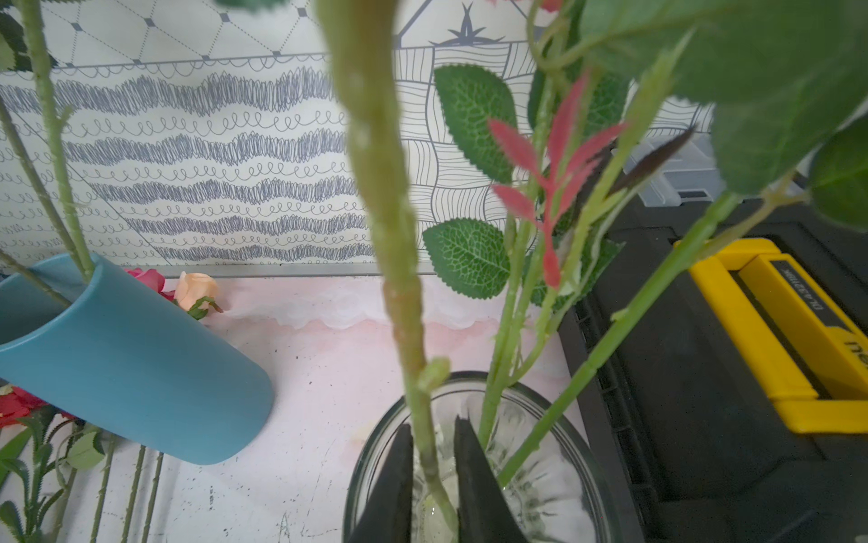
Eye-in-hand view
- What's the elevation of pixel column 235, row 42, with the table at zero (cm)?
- 27.0cm
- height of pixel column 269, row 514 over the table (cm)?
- 0.0cm
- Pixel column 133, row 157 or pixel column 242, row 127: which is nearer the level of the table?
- pixel column 133, row 157
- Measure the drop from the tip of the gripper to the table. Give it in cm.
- 24.7cm
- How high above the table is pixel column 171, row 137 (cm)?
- 19.0cm
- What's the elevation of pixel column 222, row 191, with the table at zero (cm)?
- 12.0cm
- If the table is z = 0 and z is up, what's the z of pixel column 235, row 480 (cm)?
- 0.0cm
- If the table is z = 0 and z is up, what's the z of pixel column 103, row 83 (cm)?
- 24.4cm
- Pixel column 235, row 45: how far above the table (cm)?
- 26.8cm
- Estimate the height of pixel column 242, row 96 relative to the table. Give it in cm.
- 22.7cm
